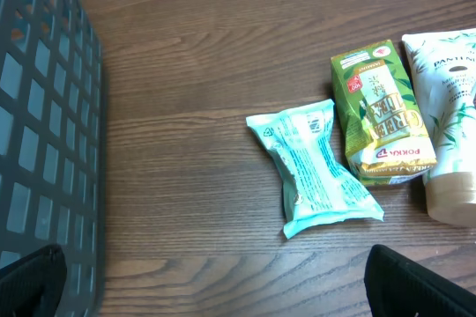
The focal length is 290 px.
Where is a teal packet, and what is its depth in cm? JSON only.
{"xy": [327, 198], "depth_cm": 23.7}
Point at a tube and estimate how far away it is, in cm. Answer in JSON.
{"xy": [447, 54], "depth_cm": 27.1}
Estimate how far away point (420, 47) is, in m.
0.30
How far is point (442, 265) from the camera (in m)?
0.24
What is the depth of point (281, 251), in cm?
26.0
